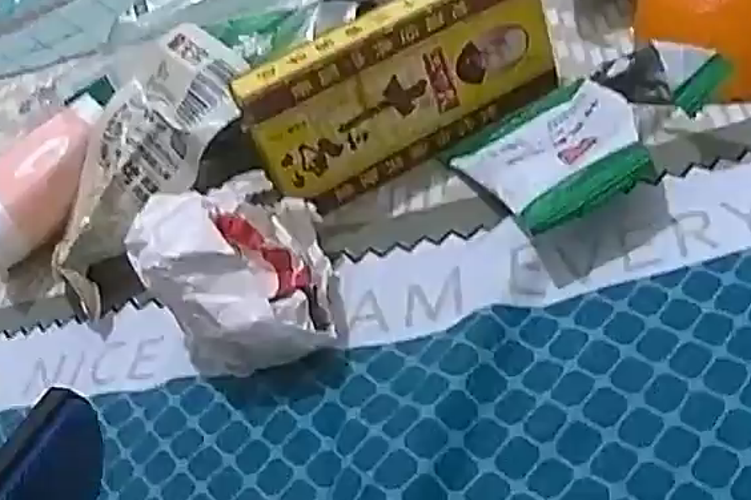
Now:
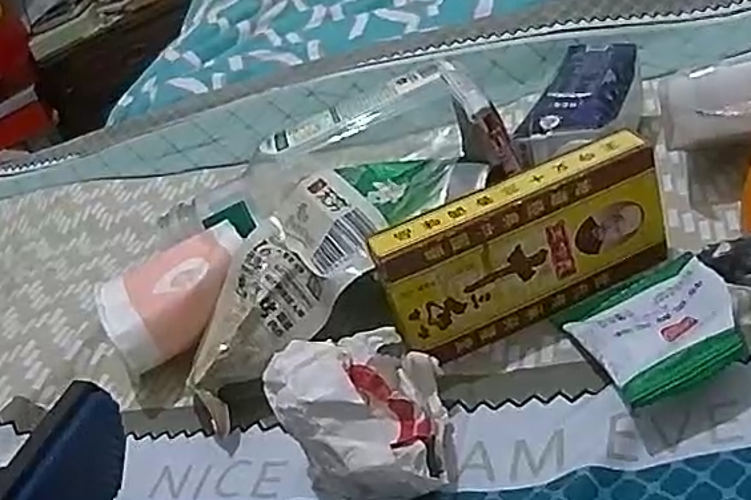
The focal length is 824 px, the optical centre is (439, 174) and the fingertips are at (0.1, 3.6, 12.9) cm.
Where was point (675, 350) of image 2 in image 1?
[575, 169]
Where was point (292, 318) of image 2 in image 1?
[157, 182]
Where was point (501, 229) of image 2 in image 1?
[373, 58]
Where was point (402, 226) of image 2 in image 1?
[266, 65]
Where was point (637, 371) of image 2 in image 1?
[534, 195]
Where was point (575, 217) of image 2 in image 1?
[454, 43]
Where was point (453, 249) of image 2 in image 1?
[322, 83]
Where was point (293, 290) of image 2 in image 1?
[156, 151]
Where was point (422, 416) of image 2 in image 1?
[301, 265]
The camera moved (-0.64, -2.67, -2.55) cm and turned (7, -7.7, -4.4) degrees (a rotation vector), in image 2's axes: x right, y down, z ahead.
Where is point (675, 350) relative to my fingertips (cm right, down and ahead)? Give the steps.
Match in image 1: (575, 169)
Lens distortion: too large to triangulate
Depth by eye ≈ 27.1 cm
Right of the camera ≈ 8.1 cm
Down from the camera ≈ 6.1 cm
Offset = (right, down, depth) - fingertips = (8.1, 6.1, 27.1) - (0.1, 3.6, 12.9) = (8.0, 2.5, 14.2) cm
Would the fingertips close on that exact spot? no
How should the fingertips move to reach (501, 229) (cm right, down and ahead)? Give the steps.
Match in image 1: (373, 58)
Lens distortion: small
Corrected for the turn = (373, 58) rotated by (-7, 7.7, 4.4) degrees = (489, 159)
Shift in y = 159 - 229 = -70 px
Pixels from centre = 159 - 174 = -15 px
Depth = (focal length * move down - pixels from centre * move ahead) / shift = (824 * (-2.67) - (-15) * (-2.55)) / (-70) = (-2200.08 - 38.25) / (-70) = -2238.33 / (-70) = 32.0 cm
Right of the camera = (x - centre x) * depth / focal length = (501 - 439) * 32.0 / 824 = 2.4 cm
Down from the camera = (y - centre y) * depth / focal length = (229 - 174) * 32.0 / 824 = 2.1 cm
Offset = (right, down, depth) - fingertips = (2.4, 2.1, 32.0) - (0.1, 3.6, 12.9) = (2.3, -1.5, 19.1) cm
Would the fingertips close on that exact spot? no
